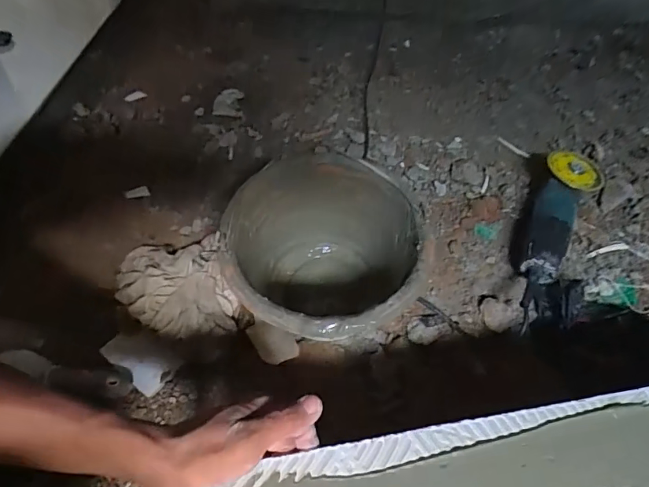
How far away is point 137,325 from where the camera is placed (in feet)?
2.025

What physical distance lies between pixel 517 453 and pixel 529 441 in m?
0.017

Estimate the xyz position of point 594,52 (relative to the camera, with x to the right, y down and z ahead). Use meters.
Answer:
(0.648, -0.458, 1.082)

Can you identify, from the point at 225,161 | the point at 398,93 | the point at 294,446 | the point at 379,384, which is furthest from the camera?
the point at 398,93

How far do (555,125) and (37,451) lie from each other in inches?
38.36

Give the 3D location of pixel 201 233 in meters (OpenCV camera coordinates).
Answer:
(-0.207, -0.016, 0.754)

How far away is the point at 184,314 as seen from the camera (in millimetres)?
599

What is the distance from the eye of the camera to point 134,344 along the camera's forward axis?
61.6 centimetres

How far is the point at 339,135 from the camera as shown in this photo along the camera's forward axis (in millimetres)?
884

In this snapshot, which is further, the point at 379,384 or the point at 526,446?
the point at 379,384

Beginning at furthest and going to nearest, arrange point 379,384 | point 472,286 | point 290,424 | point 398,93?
point 398,93 > point 472,286 > point 379,384 > point 290,424

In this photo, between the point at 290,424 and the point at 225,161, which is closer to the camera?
the point at 290,424

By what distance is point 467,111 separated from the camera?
3.200 feet

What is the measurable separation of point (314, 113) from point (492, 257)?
46.0 centimetres

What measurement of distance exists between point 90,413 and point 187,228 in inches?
18.35

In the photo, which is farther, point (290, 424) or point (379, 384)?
point (379, 384)

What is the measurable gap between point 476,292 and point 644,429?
0.993 feet

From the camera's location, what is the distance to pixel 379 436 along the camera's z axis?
0.392m

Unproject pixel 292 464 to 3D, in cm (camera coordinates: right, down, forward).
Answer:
(-2.6, 18.4, 37.4)

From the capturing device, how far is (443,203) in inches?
31.53

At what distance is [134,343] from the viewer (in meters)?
0.615

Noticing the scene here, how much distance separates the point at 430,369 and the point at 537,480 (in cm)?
24.2

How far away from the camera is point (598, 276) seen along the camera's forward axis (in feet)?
2.297
